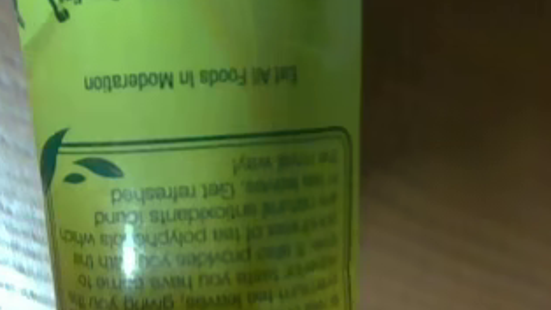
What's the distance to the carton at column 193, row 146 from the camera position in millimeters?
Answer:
55 millimetres
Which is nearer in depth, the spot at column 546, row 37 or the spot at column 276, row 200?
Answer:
The spot at column 276, row 200
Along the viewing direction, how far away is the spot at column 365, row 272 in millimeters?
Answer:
138 millimetres
